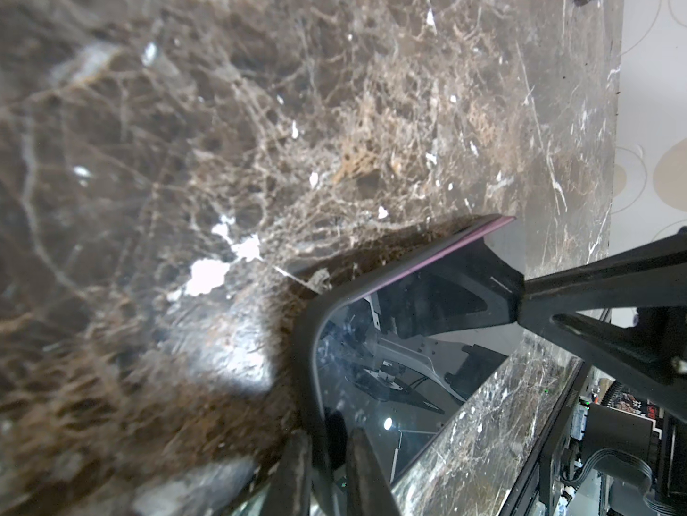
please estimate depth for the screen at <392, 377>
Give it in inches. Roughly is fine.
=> 4
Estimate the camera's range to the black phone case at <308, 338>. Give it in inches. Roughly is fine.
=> 3
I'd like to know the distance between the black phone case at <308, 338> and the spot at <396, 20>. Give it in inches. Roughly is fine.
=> 4
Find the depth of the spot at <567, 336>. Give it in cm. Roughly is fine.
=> 17
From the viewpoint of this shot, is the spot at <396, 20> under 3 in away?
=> No
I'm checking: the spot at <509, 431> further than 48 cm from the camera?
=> No
